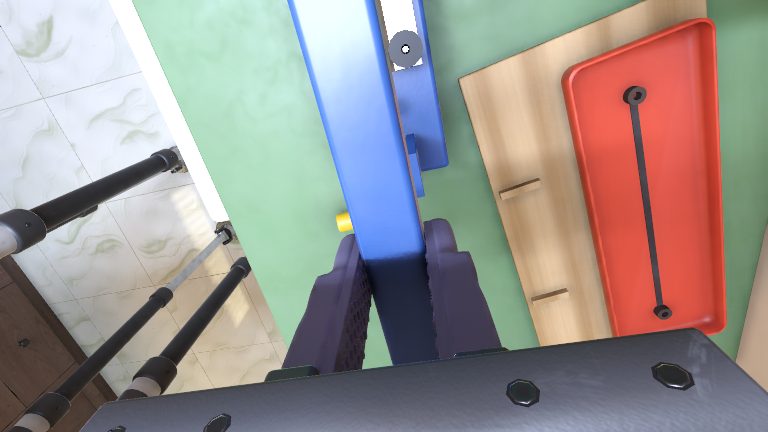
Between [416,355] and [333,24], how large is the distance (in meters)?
0.12

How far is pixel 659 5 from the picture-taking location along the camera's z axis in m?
0.29

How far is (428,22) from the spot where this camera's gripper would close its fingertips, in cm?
24.1

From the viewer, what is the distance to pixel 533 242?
38.1 centimetres

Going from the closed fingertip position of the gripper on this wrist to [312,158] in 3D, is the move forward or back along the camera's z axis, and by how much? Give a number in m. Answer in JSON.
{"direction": "forward", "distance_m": 0.213}

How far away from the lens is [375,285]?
13.4 centimetres

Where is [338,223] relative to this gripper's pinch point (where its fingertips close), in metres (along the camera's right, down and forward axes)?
(-0.053, -0.005, 0.219)

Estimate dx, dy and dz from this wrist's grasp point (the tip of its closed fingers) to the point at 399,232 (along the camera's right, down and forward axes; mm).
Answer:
(-1, -7, -27)

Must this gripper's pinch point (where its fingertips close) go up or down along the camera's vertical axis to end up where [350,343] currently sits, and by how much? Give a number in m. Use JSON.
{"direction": "down", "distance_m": 0.022}

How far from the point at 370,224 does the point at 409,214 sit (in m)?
0.01

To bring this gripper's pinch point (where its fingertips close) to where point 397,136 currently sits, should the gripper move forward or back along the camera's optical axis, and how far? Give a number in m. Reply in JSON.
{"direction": "back", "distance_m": 0.041}

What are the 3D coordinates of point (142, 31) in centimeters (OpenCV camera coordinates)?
(-24.1, -18.4, 35.5)

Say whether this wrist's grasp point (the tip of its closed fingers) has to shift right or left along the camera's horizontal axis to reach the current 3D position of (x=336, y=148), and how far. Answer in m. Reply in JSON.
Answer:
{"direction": "left", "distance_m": 0.021}

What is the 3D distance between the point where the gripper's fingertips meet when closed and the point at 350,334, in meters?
0.06

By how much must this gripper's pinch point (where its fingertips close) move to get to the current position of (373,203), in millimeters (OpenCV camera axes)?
(-10, -17, -31)

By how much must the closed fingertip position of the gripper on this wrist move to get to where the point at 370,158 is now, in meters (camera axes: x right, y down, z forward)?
(-0.010, -0.032, -0.038)

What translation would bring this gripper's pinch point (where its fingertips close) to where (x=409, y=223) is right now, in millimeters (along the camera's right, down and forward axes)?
(3, -10, -29)

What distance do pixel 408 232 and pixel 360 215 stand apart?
0.02 m

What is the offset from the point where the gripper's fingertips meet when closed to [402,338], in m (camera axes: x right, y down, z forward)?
(0.001, 0.037, -0.008)

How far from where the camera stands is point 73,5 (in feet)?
3.65
